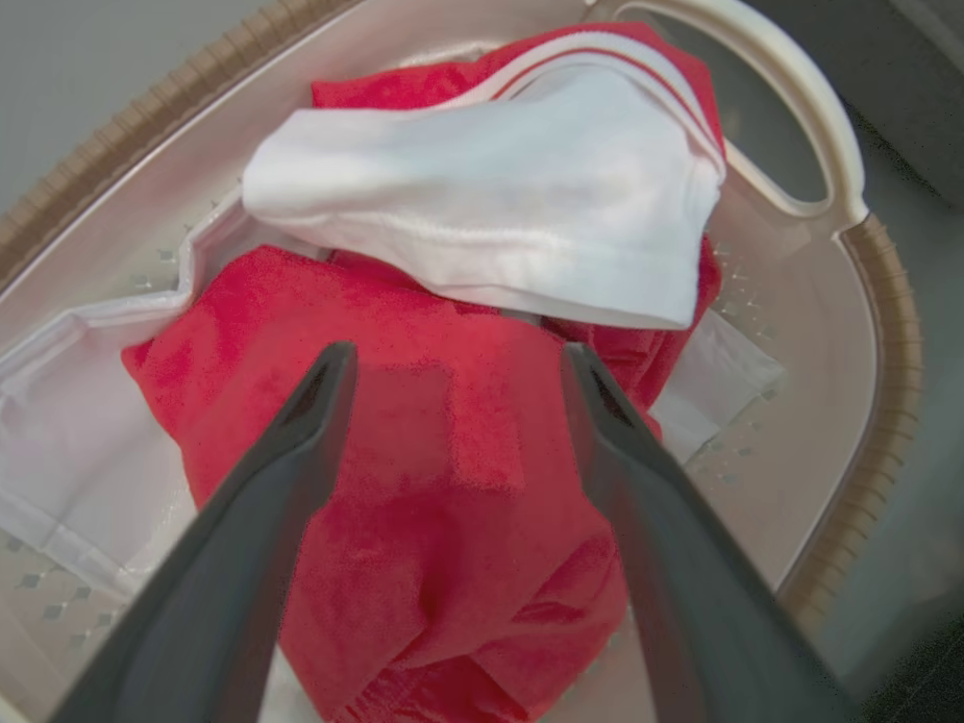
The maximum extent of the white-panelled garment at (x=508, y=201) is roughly 13 centimetres.
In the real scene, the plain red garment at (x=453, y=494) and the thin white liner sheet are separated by 13 centimetres, point to point.
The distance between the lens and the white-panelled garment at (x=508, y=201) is 14 centimetres.
